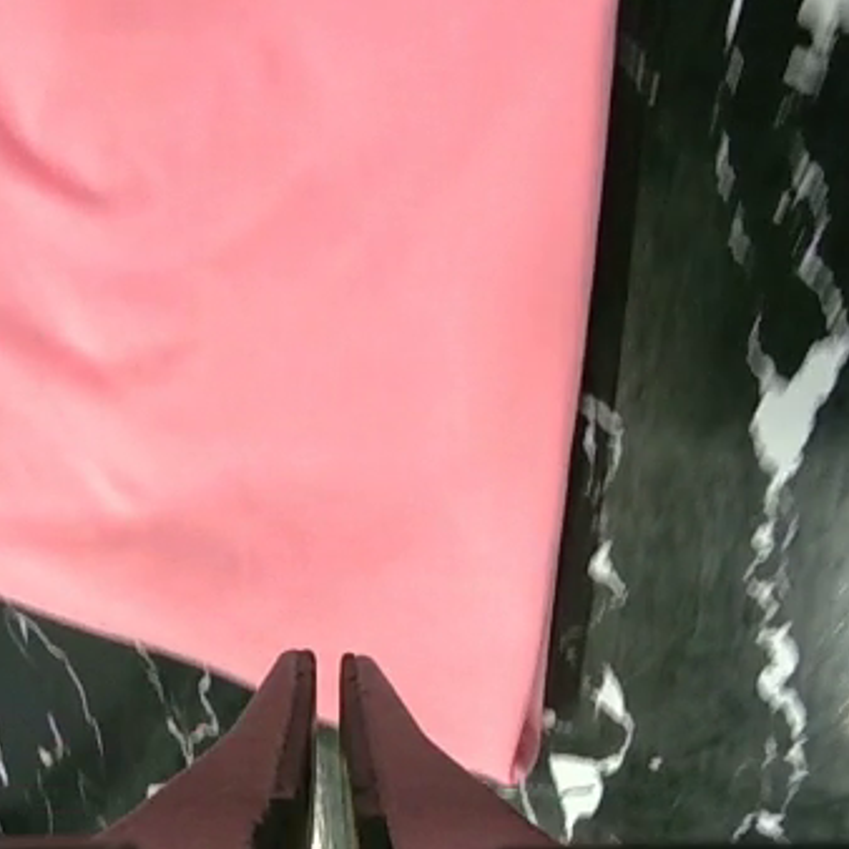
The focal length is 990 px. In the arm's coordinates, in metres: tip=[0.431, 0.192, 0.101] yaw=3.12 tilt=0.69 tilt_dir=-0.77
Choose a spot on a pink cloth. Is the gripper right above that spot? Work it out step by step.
Pink cloth: pixel (222, 207)
Spot straight below the gripper: (513, 508)
Error right in the image ≈ -0.073 m
Error up in the image ≈ 0.057 m
Image right, in the arm's axes = (cos(yaw), sin(yaw)) = (cos(3.12), sin(3.12)) = (-1.000, 0.022)
Image up, in the arm's axes = (-sin(yaw), cos(yaw)) = (-0.022, -1.000)
Move = error right × image right + error up × image up = -0.073 × (-1.000, 0.022) + 0.057 × (-0.022, -1.000) = (0.072, -0.059) m
Target = tip + move = (0.431, 0.192) + (0.072, -0.059) = (0.503, 0.133) m
Length of the move = √(0.072² + (-0.059)²) = 0.093 m
Lined up (within 0.02 m)? 0.093 ≥ 0.02, so no
